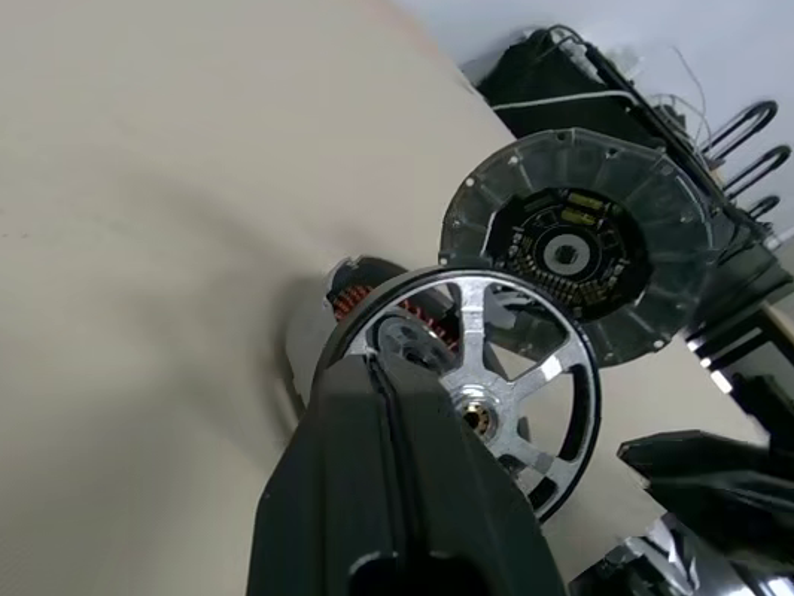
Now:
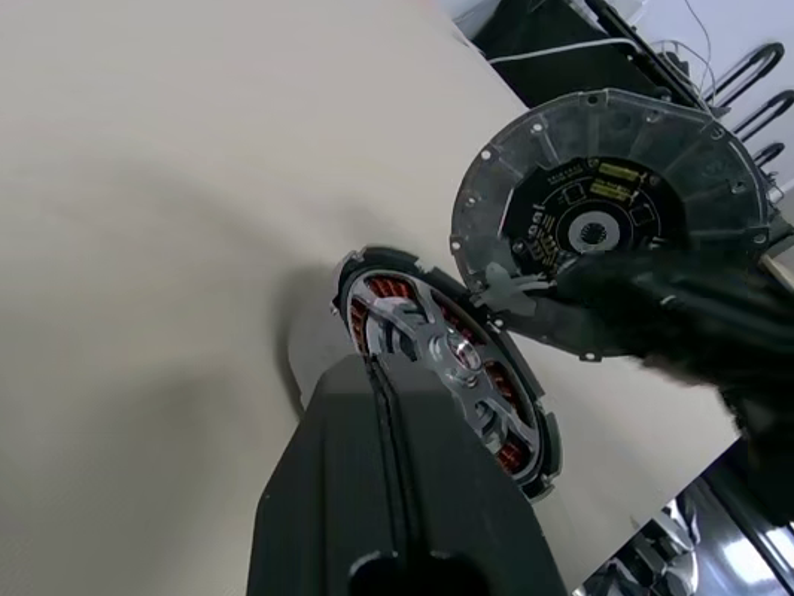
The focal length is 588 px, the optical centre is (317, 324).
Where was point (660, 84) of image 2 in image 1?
[655, 135]
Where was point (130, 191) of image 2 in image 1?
[155, 197]
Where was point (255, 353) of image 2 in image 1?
[258, 341]
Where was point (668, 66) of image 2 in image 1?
[664, 118]
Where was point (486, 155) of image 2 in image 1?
[470, 182]
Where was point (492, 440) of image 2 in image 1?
hidden
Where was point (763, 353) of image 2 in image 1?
moved
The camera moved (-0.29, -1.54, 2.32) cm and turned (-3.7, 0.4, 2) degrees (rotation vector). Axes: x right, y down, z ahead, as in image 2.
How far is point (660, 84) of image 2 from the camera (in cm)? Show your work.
Match in image 1: (655, 135)
Lens distortion: small
With the camera's turn undone = (655, 135) rotated by (3.7, -0.4, -2) degrees = (650, 81)
Disparity in x = 650 − 660 = -10 px
Pixels from centre = 650 − 317 = 333 px
Depth = (focal length × move right − pixels from centre × move ahead) ÷ disparity = (588 × (-0.29) − 333 × 2.32) ÷ (-10) = (-170.52 − 772.56) ÷ (-10) = -943.08 ÷ (-10) = 94.3 cm
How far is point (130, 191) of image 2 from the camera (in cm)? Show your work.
Match in image 1: (155, 197)
Lens distortion: small
With the camera's turn undone = (155, 197) rotated by (3.7, -0.4, -2) degrees = (143, 162)
Disparity in y = 162 − 191 = -29 px
Pixels from centre = 162 − 324 = -162 px
Depth = (focal length × move down − pixels from centre × move ahead) ÷ disparity = (588 × (-1.54) − (-162) × 2.32) ÷ (-29) = (-905.52 − (-375.84)) ÷ (-29) = -529.68 ÷ (-29) = 18.3 cm
